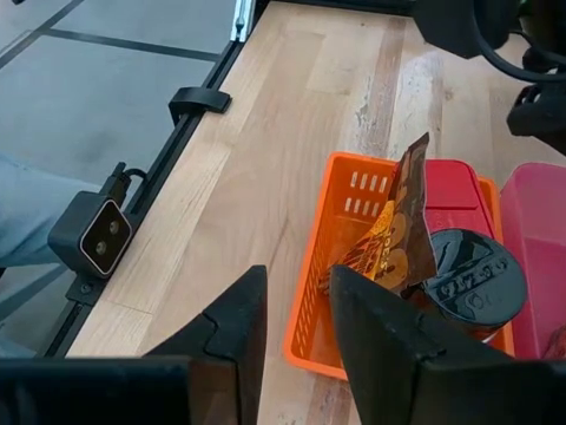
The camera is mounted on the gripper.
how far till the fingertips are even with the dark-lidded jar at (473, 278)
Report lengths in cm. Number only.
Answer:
4.0
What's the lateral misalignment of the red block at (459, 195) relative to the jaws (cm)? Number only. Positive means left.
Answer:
-10.7
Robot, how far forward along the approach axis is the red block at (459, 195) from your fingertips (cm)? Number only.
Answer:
11.9
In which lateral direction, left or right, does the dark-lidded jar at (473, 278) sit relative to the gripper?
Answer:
right
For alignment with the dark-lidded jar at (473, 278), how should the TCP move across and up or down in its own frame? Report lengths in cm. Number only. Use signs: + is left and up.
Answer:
[-7.6, -2.3]
